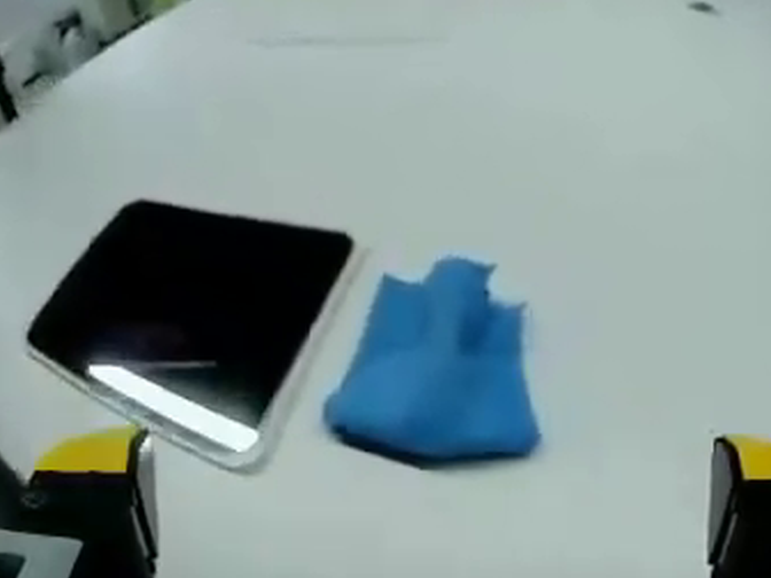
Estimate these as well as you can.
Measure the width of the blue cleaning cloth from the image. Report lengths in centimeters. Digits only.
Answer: 8.4
